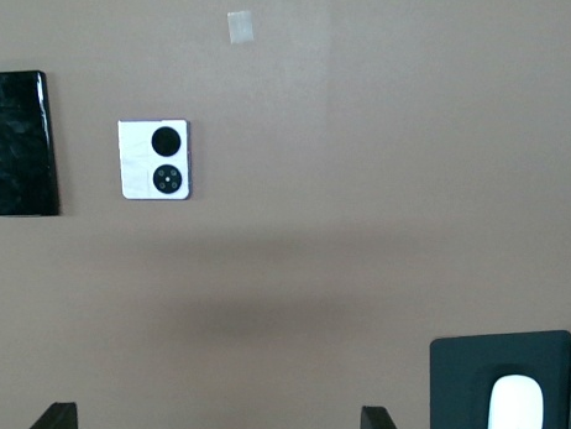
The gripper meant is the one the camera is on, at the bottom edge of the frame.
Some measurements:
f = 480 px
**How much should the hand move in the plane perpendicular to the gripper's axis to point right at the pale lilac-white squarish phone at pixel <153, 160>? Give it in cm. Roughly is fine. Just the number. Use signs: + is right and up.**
[-10, +11]

